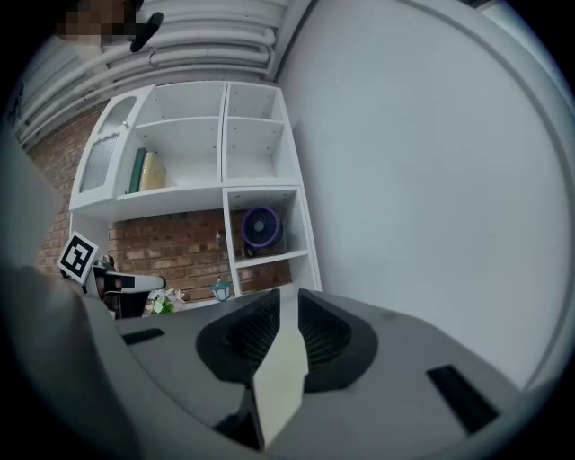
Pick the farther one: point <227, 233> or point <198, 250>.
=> Point <198, 250>.
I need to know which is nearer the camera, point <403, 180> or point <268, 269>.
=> Point <403, 180>.
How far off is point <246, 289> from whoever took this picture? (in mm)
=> 663 mm.
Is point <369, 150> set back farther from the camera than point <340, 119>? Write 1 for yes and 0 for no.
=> 0
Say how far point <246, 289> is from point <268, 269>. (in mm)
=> 157 mm.
